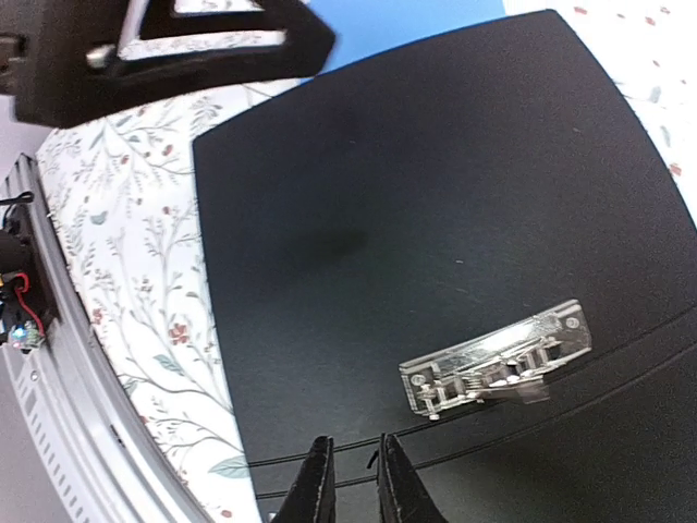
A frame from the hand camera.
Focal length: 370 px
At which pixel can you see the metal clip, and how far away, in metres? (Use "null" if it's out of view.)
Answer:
(496,371), 0.171 metres
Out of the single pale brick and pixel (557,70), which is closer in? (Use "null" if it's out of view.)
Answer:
null
